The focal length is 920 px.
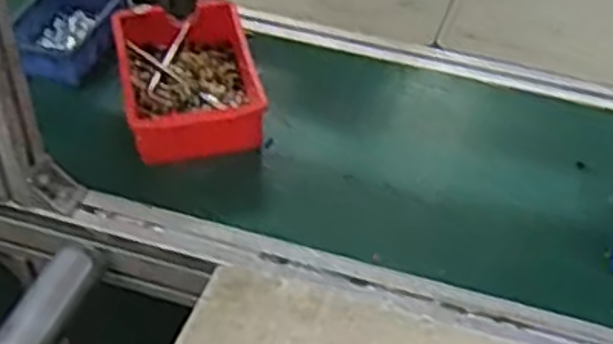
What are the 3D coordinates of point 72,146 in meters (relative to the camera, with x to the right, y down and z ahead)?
(-0.232, -0.025, 0.933)

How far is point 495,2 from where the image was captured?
1.124m

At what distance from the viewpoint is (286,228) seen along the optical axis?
87.4 cm

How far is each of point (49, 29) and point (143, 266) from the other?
0.313 meters

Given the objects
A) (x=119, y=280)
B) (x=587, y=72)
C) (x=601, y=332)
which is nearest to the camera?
(x=601, y=332)

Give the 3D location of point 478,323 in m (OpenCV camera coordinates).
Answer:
(0.147, 0.129, 0.778)

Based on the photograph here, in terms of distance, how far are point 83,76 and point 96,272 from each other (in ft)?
0.729

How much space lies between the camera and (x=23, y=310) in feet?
2.631

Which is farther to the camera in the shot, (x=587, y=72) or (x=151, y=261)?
(x=587, y=72)

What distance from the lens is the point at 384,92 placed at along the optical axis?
3.312 feet

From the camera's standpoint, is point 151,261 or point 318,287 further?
point 151,261

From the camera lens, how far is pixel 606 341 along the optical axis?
2.501ft

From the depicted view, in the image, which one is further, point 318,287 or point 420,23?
point 420,23

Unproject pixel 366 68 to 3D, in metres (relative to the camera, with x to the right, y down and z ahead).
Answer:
(0.068, -0.118, 1.040)

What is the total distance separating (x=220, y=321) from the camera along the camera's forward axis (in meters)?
0.772

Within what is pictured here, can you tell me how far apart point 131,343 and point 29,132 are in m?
0.342

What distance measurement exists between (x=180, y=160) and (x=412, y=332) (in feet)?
0.989

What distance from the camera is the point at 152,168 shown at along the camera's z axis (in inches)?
36.41

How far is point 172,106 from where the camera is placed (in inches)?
37.21

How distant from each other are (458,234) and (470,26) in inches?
12.84

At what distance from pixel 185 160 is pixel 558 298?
384mm

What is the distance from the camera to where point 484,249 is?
0.854m

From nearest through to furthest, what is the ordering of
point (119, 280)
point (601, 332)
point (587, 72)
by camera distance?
point (601, 332) → point (119, 280) → point (587, 72)
